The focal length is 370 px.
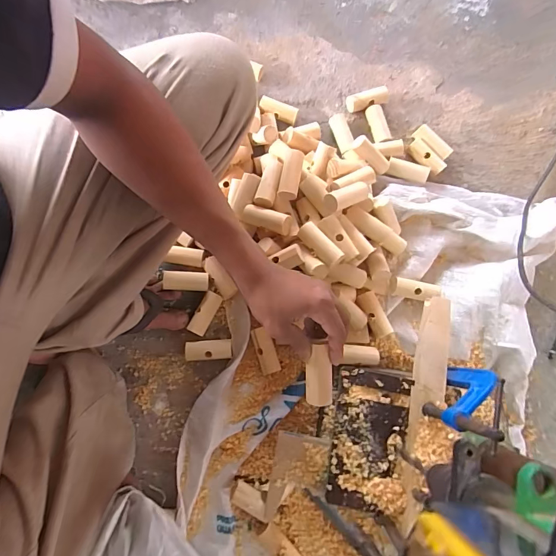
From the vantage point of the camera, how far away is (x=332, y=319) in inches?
15.61

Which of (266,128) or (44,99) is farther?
(266,128)

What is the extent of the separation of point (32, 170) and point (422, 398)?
51.4 centimetres

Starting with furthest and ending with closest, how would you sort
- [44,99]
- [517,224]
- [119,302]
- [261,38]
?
[261,38] > [517,224] > [119,302] > [44,99]

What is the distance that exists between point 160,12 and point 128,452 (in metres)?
0.806

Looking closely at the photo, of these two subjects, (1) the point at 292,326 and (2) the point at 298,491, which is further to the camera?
(2) the point at 298,491

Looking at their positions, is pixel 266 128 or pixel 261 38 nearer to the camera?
pixel 266 128

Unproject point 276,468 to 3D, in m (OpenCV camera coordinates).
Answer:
(-0.003, 0.240, 0.476)

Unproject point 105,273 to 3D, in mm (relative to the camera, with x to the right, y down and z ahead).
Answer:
(-230, -7, 475)

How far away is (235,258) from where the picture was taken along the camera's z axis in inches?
15.19

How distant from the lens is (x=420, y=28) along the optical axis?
75.0 cm

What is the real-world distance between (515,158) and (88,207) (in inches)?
29.09

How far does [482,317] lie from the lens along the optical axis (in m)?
0.595

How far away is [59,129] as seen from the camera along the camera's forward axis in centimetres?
35.1

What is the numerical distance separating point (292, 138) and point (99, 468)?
0.583 m

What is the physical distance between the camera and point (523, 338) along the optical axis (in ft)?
1.943

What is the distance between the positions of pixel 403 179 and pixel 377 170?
5.2 cm

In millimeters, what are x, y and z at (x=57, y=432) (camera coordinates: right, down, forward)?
(-273, 190, 451)

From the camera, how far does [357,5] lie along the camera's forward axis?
0.761 meters

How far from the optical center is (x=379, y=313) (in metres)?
0.599

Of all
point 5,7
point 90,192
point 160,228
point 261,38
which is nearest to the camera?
point 5,7

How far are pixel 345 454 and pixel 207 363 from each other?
0.260 meters

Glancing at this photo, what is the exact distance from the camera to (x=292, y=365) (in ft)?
1.989
